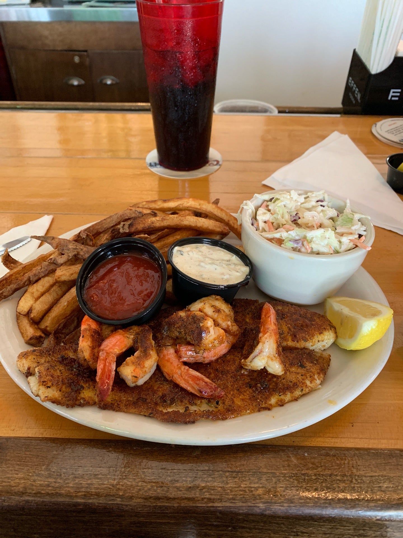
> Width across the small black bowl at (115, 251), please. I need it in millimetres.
66
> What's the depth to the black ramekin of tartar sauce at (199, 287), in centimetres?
39.8
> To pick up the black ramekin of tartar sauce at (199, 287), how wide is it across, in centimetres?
6.1
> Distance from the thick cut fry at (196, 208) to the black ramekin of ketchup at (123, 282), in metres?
0.097
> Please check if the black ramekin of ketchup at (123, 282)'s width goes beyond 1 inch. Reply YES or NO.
YES.
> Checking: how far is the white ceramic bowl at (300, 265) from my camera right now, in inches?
15.9
